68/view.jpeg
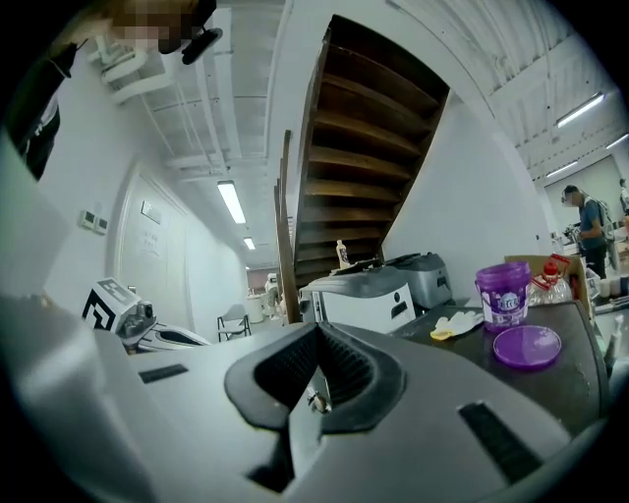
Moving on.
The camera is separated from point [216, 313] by 2.14 m.
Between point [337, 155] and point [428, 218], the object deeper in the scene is point [428, 218].
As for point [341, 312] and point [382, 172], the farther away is point [382, 172].
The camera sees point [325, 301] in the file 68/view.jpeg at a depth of 0.76 m.
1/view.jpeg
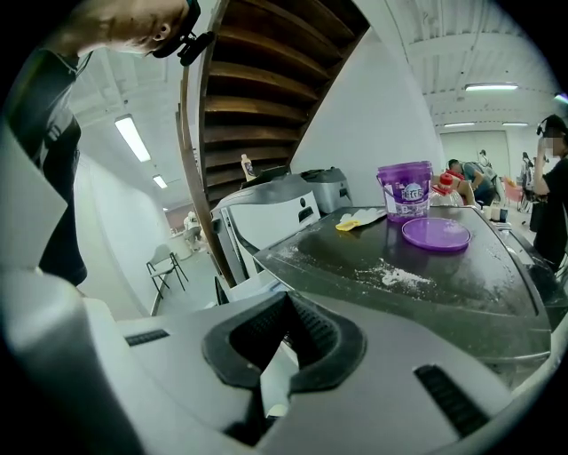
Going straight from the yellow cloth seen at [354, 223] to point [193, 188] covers 1.59 m.
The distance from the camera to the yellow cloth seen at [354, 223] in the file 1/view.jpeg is 0.36 m.
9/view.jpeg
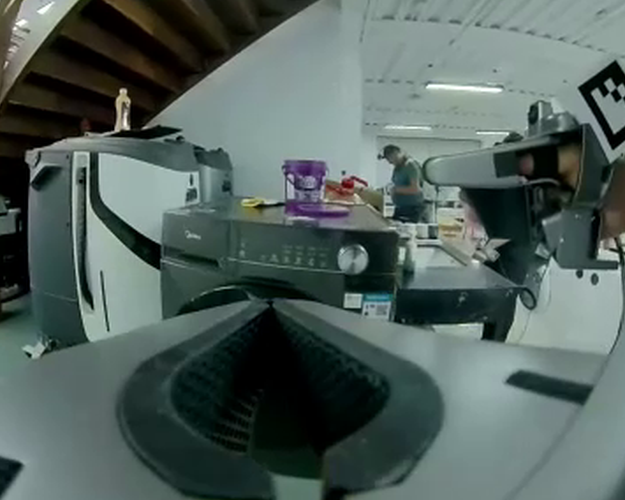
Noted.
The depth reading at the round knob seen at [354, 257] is 0.58 m.
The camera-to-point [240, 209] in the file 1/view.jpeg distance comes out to 0.63 m.
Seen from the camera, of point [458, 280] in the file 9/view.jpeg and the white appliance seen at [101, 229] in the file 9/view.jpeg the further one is point [458, 280] in the file 9/view.jpeg.
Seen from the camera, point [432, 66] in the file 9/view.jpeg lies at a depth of 3.05 m.
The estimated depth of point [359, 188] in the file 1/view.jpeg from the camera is 1.30 m.
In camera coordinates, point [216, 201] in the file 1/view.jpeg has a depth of 1.60 m.
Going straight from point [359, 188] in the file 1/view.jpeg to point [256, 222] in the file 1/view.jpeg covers 1.20 m.
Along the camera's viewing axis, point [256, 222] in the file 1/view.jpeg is 0.61 m out.
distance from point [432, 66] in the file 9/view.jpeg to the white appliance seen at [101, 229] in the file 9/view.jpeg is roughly 4.17 m
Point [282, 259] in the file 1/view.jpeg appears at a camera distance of 0.32 m.
